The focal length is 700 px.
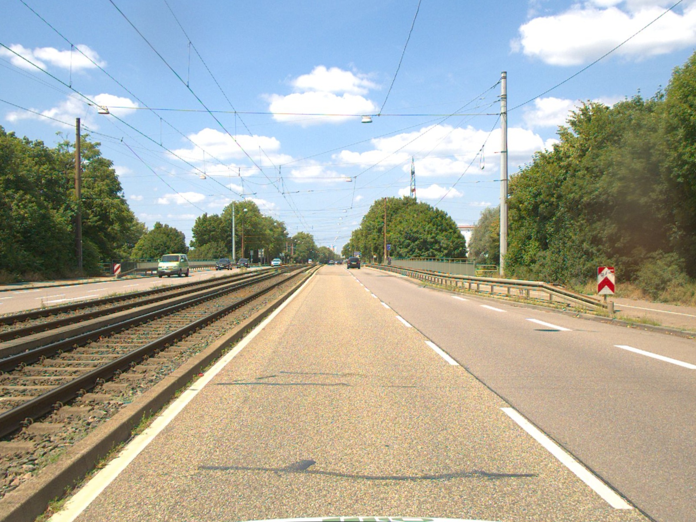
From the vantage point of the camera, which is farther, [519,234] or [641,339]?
[519,234]

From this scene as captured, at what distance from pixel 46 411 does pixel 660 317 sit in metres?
15.7

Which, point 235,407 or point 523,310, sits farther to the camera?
point 523,310

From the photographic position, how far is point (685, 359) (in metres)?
11.2

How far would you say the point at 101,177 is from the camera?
61412mm

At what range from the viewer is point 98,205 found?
195 ft

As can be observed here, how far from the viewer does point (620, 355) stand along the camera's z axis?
11.5m

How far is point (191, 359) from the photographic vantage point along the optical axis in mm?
9191

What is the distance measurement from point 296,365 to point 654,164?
21003 millimetres

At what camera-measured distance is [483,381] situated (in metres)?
8.75

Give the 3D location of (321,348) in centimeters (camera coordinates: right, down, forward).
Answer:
(-44, 138, 1160)

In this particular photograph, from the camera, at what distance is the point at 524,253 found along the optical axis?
37637 mm

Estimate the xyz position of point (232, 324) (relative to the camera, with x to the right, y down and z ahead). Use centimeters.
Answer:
(-242, 126, 1473)

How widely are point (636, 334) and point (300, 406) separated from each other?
10582 mm

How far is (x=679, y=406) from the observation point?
7453 mm

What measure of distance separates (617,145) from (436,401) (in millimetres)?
22533

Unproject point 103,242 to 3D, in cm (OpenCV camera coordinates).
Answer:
(-2445, -171, 7009)

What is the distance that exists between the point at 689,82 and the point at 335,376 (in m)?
15.7

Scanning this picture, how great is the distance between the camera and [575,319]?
18.6 metres

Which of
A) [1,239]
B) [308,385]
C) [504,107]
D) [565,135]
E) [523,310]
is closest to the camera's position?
[308,385]

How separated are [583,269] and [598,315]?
10.5 metres

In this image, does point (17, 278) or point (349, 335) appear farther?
point (17, 278)

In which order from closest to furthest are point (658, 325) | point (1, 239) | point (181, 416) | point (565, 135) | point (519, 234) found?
point (181, 416) → point (658, 325) → point (565, 135) → point (519, 234) → point (1, 239)
